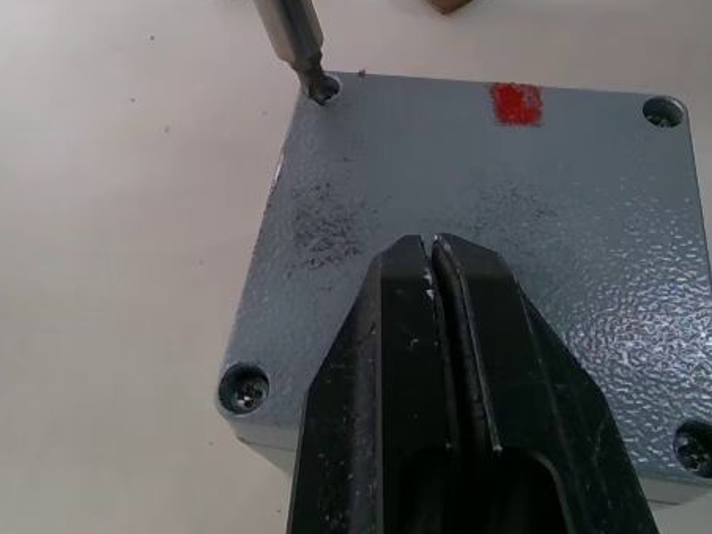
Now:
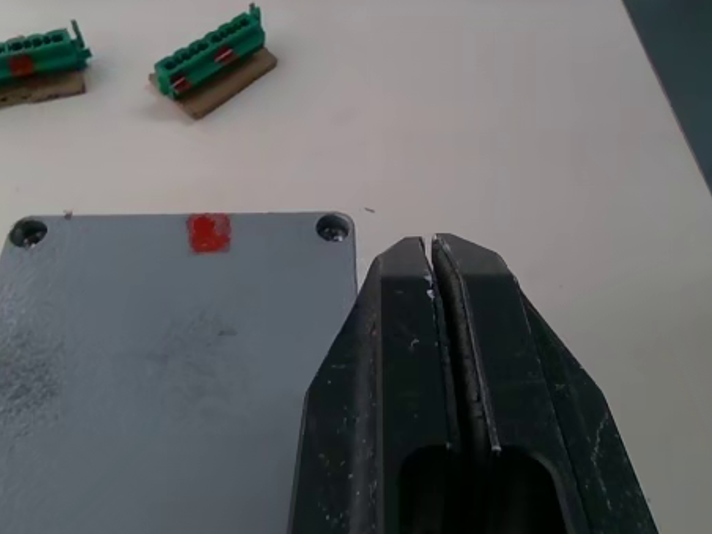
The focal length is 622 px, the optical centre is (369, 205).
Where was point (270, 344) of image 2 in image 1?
[596, 231]
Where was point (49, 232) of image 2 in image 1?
[342, 88]
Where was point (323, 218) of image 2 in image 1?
[650, 101]
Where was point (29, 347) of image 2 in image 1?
[328, 201]
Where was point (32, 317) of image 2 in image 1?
[330, 171]
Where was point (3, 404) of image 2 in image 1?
[305, 255]
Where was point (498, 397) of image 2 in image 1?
on the gripper
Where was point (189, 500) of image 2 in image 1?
hidden
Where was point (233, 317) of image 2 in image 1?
[552, 197]
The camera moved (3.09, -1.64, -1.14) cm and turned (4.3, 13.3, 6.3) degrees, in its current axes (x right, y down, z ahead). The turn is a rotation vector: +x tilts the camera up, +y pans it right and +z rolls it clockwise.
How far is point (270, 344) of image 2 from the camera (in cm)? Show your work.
Match in image 1: (596, 231)
Lens distortion: small
Corrected for the turn = (596, 231) rotated by (-4.3, -13.3, -6.3) degrees = (447, 259)
Parallax in x = 447 − 270 = 177 px
Pixels from centre = 447 − 369 = 78 px
Depth = (focal length × move right − pixels from centre × move ahead) ÷ parallax = (622 × 3.09 − 78 × (-1.14)) ÷ 177 = (1921.98 − (-88.92)) ÷ 177 = 2010.9 ÷ 177 = 11.4 cm
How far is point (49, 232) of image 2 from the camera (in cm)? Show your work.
Match in image 1: (342, 88)
Lens distortion: small
Corrected for the turn = (342, 88) rotated by (-4.3, -13.3, -6.3) degrees = (184, 144)
Parallax in x = 184 − 49 = 135 px
Pixels from centre = 184 − 369 = -185 px
Depth = (focal length × move right − pixels from centre × move ahead) ÷ parallax = (622 × 3.09 − (-185) × (-1.14)) ÷ 135 = (1921.98 − 210.9) ÷ 135 = 1711.08 ÷ 135 = 12.7 cm
